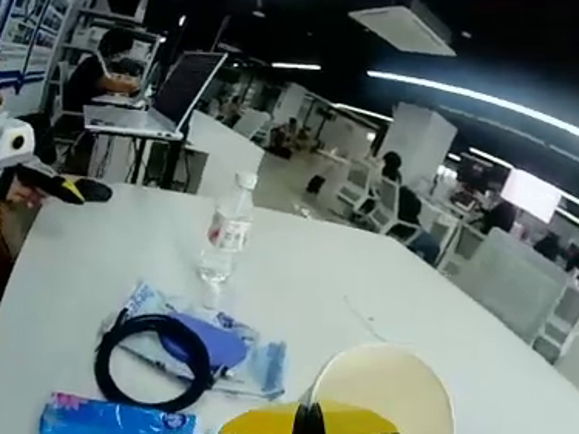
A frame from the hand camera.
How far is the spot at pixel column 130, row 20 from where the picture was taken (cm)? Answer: 391.5 cm
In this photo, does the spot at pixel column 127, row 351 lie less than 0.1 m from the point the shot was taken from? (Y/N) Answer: N
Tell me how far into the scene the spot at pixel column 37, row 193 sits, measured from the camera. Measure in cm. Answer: 42.4 cm
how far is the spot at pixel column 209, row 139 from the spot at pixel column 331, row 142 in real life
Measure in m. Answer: 3.661 m
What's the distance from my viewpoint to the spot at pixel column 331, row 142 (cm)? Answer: 558.0 cm
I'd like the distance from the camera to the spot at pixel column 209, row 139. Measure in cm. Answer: 223.0 cm
